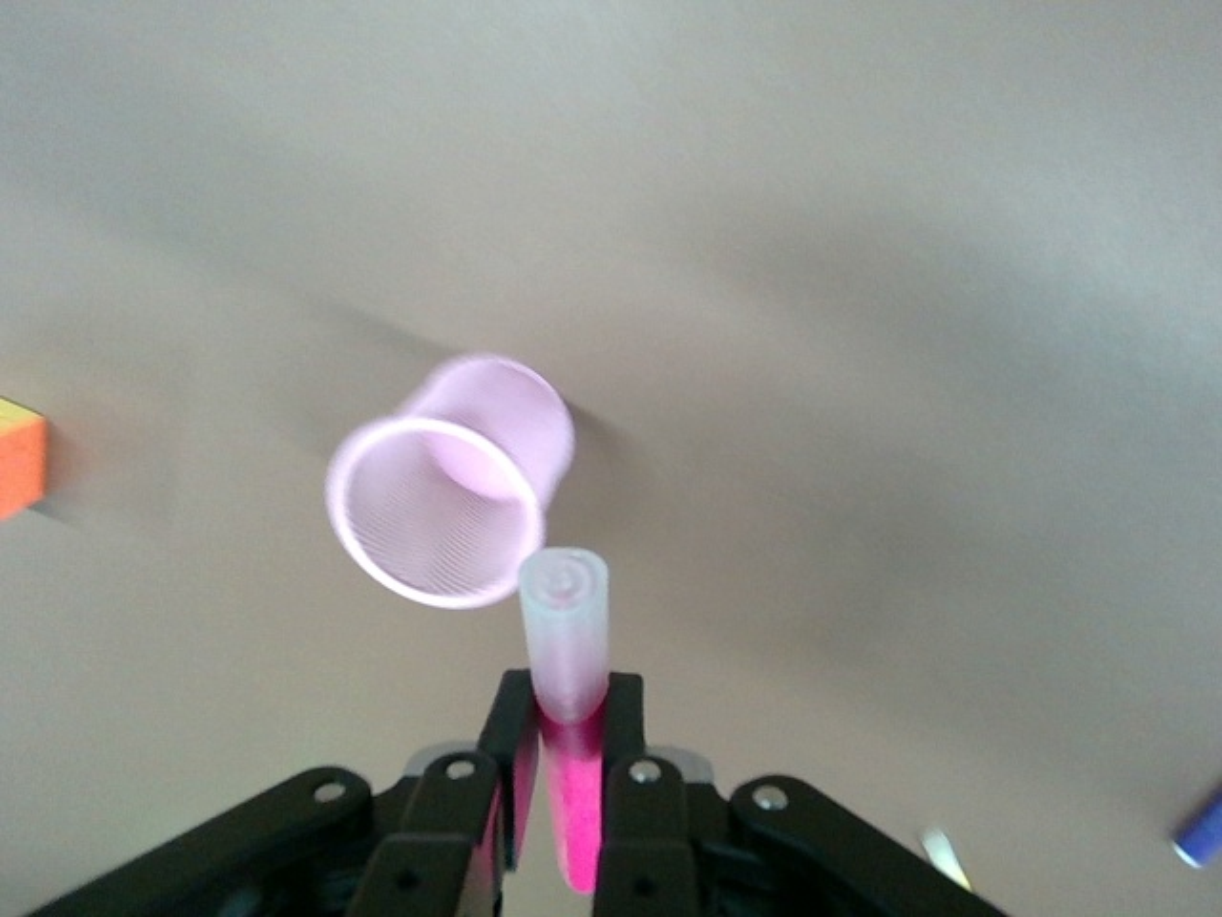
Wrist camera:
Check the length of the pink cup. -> 13 centimetres
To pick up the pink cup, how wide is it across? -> 8 centimetres
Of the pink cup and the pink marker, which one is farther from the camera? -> the pink cup
